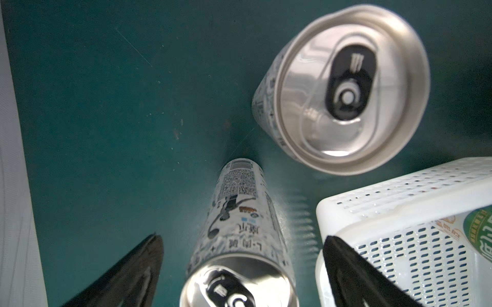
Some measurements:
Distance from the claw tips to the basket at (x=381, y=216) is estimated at 0.095 metres.
